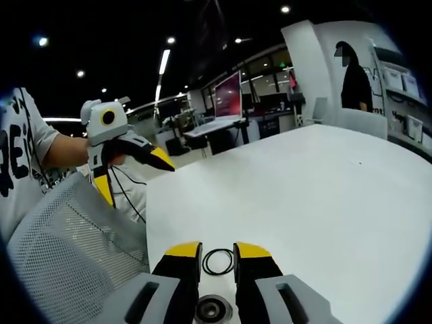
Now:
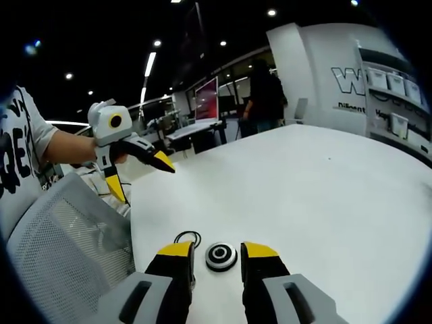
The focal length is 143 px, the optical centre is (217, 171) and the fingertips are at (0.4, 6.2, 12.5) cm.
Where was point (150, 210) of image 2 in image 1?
[166, 215]
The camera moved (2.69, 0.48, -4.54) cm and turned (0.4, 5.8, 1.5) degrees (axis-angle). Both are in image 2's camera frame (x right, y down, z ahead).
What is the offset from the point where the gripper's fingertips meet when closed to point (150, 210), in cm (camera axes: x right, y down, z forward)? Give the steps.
Match in image 1: (166, 215)
Lens distortion: too large to triangulate
Depth: about 30.8 cm
Right of the camera: about -16.0 cm
Down from the camera: about 9.5 cm
Offset = (right, down, depth) - fingertips = (-16.0, 9.5, 30.8) - (0.4, 6.2, 12.5) = (-16.4, 3.3, 18.3) cm
Between the fingers? no
